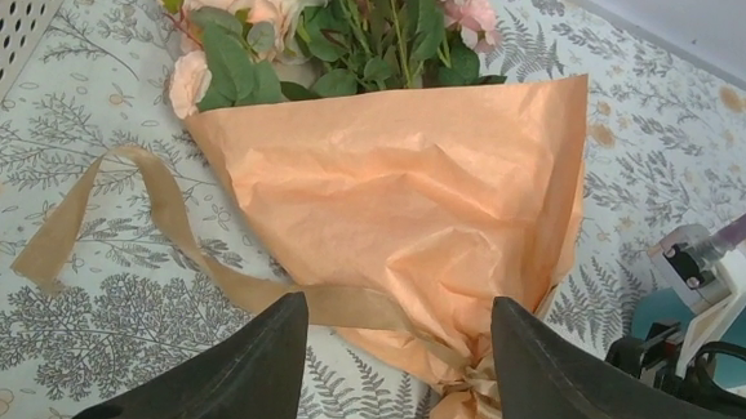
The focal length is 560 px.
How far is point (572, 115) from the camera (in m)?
0.42
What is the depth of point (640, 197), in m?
0.58
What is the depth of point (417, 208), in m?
0.39
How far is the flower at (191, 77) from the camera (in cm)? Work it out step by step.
True size ≈ 4.9 cm
Edges: (181, 119), (198, 50)
Apparent size = √((198 - 181)² + (119 - 50)²) = 71 px
Depth = focal length · true size / apparent size = 560 · 4.9 / 71 = 38.6 cm
